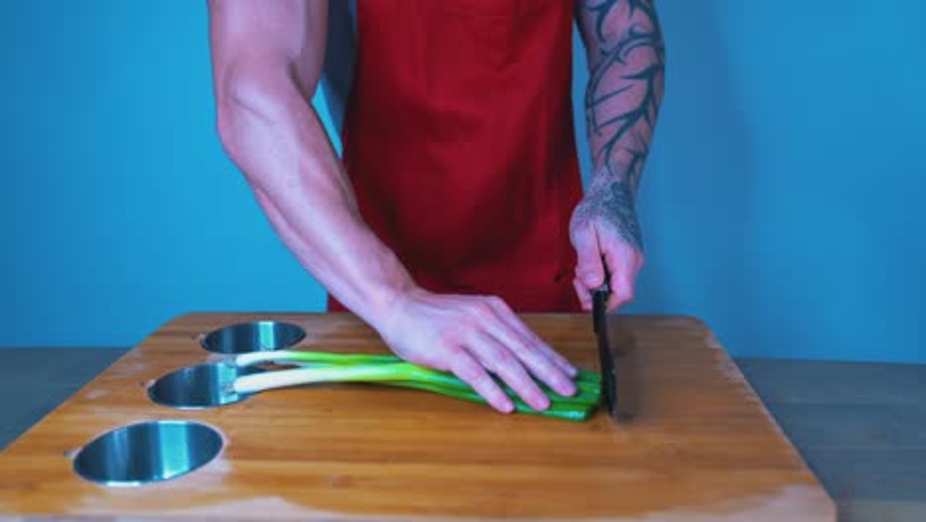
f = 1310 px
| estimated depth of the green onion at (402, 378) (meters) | 1.133 |
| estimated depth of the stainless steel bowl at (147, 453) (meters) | 1.069 |
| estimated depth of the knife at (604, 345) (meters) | 1.128 |
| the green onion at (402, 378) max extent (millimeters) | 319 |
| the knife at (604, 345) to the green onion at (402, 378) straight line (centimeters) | 17.6 |
